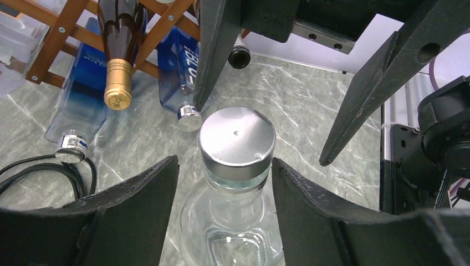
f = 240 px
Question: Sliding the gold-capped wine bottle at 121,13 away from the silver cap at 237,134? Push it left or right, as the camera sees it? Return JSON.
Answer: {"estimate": "left"}

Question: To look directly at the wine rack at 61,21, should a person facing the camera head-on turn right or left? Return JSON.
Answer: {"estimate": "right"}

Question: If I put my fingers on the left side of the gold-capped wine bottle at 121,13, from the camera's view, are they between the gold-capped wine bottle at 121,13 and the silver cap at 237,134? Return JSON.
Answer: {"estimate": "no"}

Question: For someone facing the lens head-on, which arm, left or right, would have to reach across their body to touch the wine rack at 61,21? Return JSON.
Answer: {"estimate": "left"}

